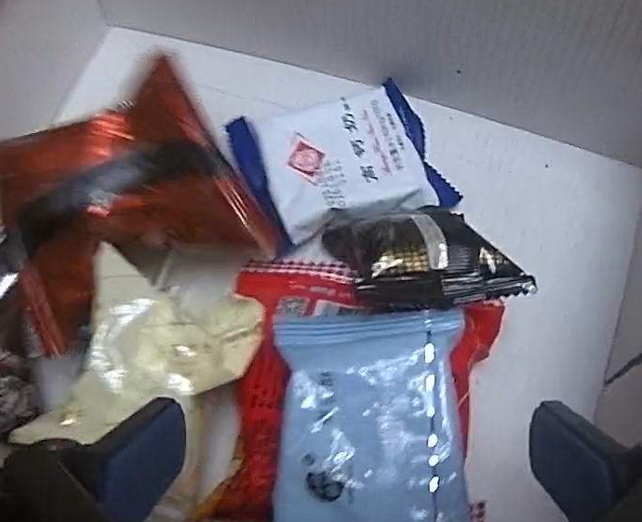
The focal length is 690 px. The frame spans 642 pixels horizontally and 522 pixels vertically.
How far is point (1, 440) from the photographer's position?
0.230 meters

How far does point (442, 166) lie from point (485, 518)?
147 mm

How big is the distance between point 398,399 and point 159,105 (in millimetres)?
128

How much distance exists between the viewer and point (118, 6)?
32.0 centimetres

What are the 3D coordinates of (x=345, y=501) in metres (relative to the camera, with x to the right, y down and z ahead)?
(0.007, 0.072, 0.199)

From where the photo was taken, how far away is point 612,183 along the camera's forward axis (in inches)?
11.21

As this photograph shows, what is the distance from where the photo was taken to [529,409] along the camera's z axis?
254 millimetres

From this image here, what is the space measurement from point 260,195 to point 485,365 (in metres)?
0.112

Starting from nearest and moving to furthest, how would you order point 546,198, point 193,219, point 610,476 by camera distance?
point 610,476
point 193,219
point 546,198

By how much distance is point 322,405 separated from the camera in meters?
0.209

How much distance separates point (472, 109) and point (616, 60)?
3.00 inches

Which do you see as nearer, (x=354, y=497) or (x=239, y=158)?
(x=354, y=497)

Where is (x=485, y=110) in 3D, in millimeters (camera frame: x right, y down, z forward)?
(72, -67, 295)

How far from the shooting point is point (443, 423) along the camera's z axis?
203 millimetres

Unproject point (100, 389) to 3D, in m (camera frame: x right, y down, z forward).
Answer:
(-0.072, 0.042, 0.215)

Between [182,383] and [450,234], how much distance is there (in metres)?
0.099

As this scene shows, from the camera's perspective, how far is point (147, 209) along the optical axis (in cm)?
22.6

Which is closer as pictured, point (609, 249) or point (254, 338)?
point (254, 338)

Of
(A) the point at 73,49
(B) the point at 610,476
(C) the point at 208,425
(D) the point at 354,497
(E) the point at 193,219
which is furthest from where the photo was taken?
(A) the point at 73,49

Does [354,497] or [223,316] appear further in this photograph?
[223,316]

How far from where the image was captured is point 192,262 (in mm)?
282

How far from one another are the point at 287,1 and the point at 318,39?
0.96 inches

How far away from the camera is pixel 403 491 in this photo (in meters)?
0.197
